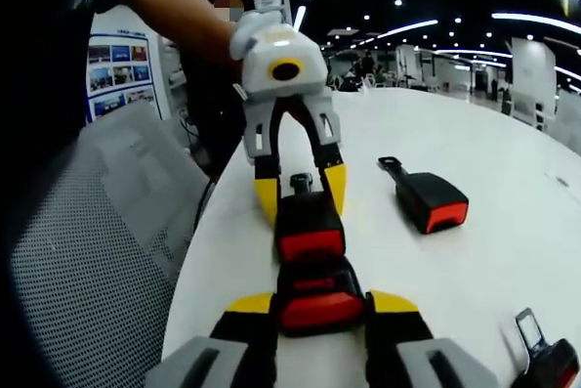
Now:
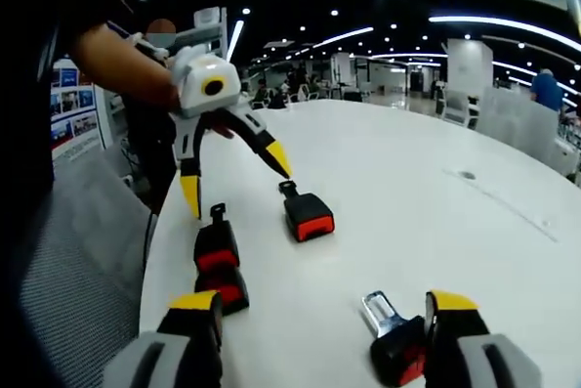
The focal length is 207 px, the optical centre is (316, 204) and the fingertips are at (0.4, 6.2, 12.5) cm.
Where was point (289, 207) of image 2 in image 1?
[414, 188]
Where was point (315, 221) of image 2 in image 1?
[449, 208]
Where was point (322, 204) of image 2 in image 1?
[452, 188]
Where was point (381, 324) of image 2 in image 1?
[530, 352]
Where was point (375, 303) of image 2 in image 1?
[526, 324]
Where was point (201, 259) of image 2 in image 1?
[287, 239]
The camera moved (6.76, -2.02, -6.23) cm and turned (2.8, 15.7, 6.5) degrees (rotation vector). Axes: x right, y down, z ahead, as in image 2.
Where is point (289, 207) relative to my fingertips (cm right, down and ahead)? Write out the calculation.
In image 1: (414, 188)
Lens distortion: too large to triangulate
Depth ≈ 25.8 cm
Right of the camera = (x − centre x) × depth / focal length = (289 − 316) × 25.8 / 207 = -3.4 cm
Down from the camera = (y − centre y) × depth / focal length = (207 − 204) × 25.8 / 207 = 0.4 cm
Offset = (right, down, depth) − fingertips = (-3.4, 0.4, 25.8) − (0.4, 6.2, 12.5) = (-3.8, -5.8, 13.3) cm
Between the fingers? no
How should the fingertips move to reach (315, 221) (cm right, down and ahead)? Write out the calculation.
In image 1: (449, 208)
Lens distortion: too large to triangulate
Depth ≈ 23.3 cm
Right of the camera = (x − centre x) × depth / focal length = (315 − 316) × 23.3 / 207 = -0.1 cm
Down from the camera = (y − centre y) × depth / focal length = (221 − 204) × 23.3 / 207 = 1.9 cm
Offset = (right, down, depth) − fingertips = (-0.1, 1.9, 23.3) − (0.4, 6.2, 12.5) = (-0.5, -4.3, 10.8) cm
Between the fingers? no
